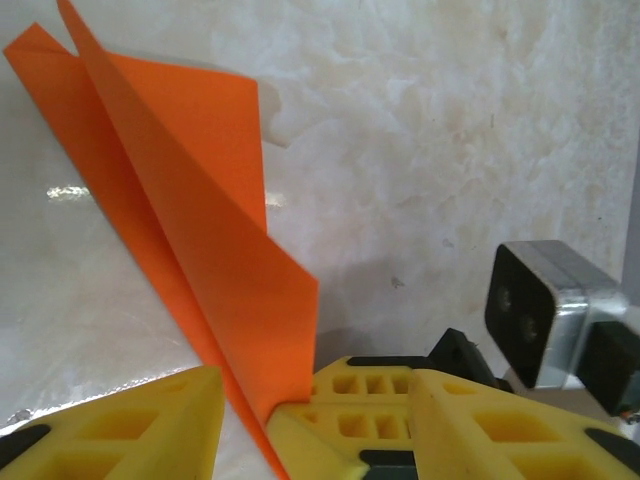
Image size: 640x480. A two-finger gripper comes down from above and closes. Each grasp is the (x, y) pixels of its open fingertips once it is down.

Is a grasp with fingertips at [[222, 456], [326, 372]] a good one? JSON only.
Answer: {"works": false, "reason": "misses"}

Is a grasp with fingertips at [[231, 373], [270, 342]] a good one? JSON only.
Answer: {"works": false, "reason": "too_narrow"}

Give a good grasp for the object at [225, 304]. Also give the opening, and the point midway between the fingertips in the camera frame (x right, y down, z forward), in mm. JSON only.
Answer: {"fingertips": [[130, 322], [305, 223]], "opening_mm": 76, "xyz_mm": [-31, 9, 146]}

